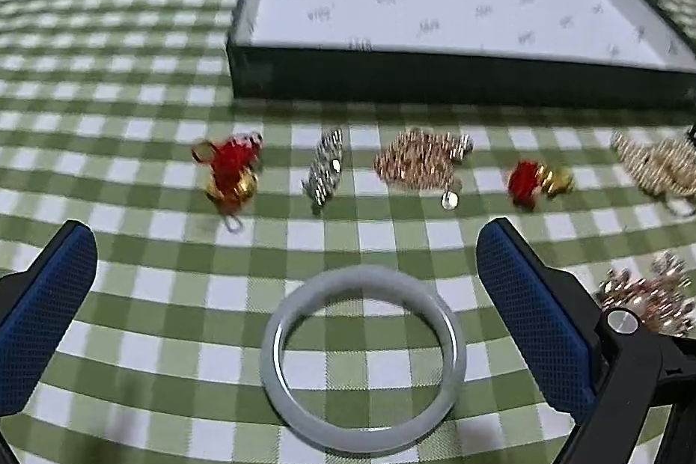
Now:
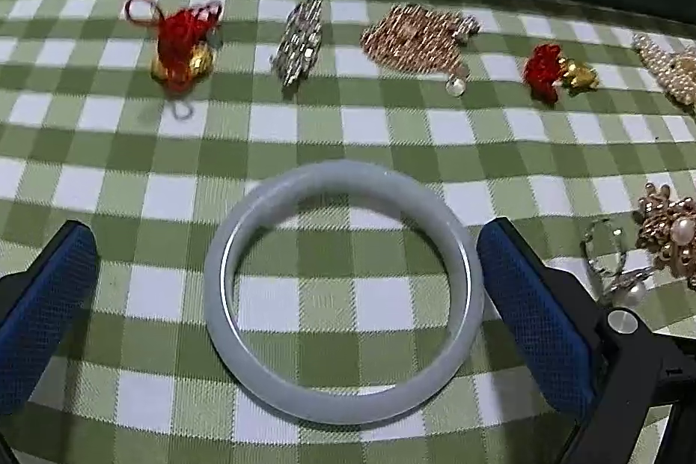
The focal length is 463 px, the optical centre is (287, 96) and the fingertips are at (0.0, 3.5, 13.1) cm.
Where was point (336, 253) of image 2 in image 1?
[353, 333]
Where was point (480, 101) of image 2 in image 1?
[469, 211]
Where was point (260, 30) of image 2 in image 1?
[293, 156]
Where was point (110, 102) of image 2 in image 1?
[174, 216]
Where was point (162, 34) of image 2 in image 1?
[216, 165]
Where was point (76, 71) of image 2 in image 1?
[143, 188]
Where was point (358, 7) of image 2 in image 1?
[373, 133]
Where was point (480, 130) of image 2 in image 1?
[468, 235]
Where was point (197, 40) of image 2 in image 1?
[243, 166]
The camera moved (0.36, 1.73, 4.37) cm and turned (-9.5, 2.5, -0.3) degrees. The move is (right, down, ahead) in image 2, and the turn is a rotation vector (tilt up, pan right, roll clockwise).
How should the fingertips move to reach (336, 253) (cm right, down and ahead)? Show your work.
Match in image 1: (353, 333)
Lens distortion: too large to triangulate
Estimated depth: about 11.7 cm
Right of the camera = (x - centre x) * depth / focal length = (336 - 287) * 11.7 / 463 = 1.2 cm
Down from the camera = (y - centre y) * depth / focal length = (253 - 96) * 11.7 / 463 = 4.0 cm
From the fingertips = (right, down, depth) - fingertips = (1.2, 4.0, 11.7) - (0.0, 3.5, 13.1) = (1.2, 0.5, -1.4) cm
Between the fingers? yes
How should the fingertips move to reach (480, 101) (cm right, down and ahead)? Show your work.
Match in image 1: (469, 211)
Lens distortion: too large to triangulate
Estimated depth: about 15.4 cm
Right of the camera: about 6.8 cm
Down from the camera: about 0.2 cm
From the fingertips = (right, down, depth) - fingertips = (6.8, 0.2, 15.4) - (0.0, 3.5, 13.1) = (6.8, -3.3, 2.3) cm
Between the fingers? no
